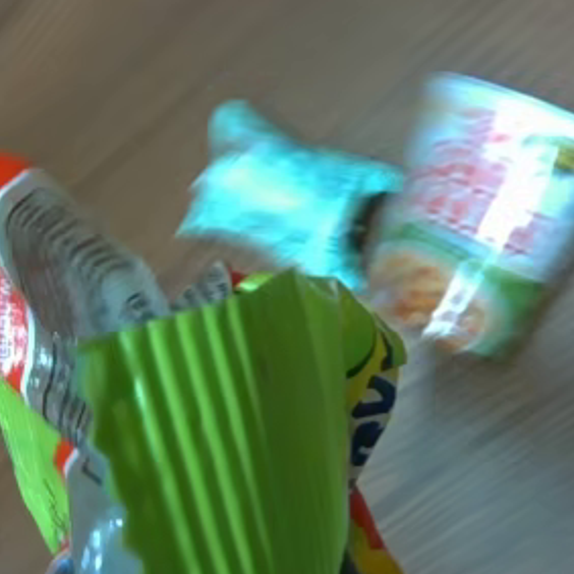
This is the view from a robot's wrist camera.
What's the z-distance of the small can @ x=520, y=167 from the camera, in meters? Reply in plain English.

Looking through the camera, the small can @ x=520, y=167 is about 0.27 m away.

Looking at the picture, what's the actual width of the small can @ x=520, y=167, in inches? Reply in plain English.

The small can @ x=520, y=167 is roughly 3 in across.

